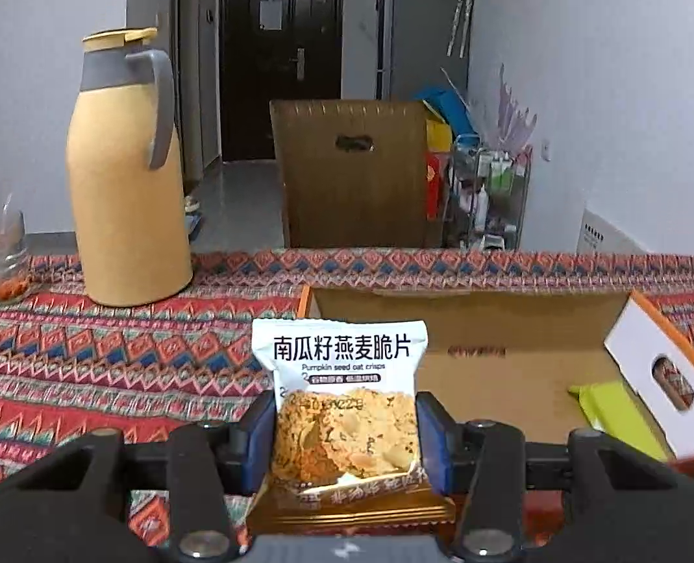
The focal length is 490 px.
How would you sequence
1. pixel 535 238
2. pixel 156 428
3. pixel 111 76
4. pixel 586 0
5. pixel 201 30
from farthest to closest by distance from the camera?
pixel 201 30
pixel 535 238
pixel 586 0
pixel 111 76
pixel 156 428

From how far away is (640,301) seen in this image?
407mm

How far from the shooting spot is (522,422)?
1.195 ft

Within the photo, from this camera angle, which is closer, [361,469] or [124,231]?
[361,469]

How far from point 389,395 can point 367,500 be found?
32mm

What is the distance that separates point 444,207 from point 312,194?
100.8 cm

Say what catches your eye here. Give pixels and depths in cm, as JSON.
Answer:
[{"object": "pumpkin seed oat crisp packet", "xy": [342, 407], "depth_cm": 14.1}, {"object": "open cardboard box", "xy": [504, 369], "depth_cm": 42.8}, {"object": "yellow thermos", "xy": [125, 175], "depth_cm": 46.2}, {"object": "green packet", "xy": [613, 415], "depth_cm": 33.4}]

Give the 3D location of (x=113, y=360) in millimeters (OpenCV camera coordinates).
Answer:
(-222, 76, 422)

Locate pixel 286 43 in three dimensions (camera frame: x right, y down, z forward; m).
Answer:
(-0.584, -2.299, 4.271)

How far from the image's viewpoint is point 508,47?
7.022 ft

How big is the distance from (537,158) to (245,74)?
3.404m

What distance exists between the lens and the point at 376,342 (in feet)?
0.478

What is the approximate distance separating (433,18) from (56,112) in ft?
7.601

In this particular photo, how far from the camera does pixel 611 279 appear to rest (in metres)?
0.610

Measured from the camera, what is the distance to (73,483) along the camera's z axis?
7.9 centimetres

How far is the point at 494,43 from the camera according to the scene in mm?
2301

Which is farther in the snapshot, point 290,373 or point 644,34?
point 644,34

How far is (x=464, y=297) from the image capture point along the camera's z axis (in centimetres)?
42.8
